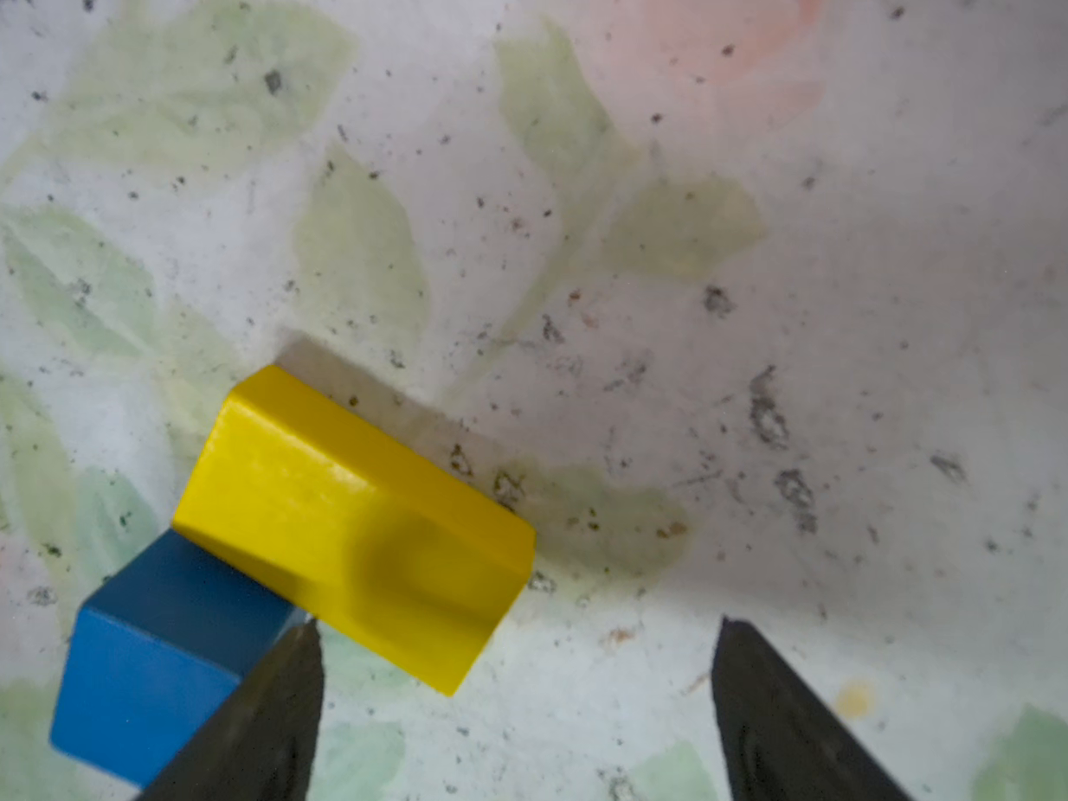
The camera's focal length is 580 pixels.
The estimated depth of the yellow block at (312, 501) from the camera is 0.103 m.
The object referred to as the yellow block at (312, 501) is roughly 0.059 m long.
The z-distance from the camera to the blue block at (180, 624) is 0.100 m.
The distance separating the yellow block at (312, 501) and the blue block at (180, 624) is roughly 0.029 m.
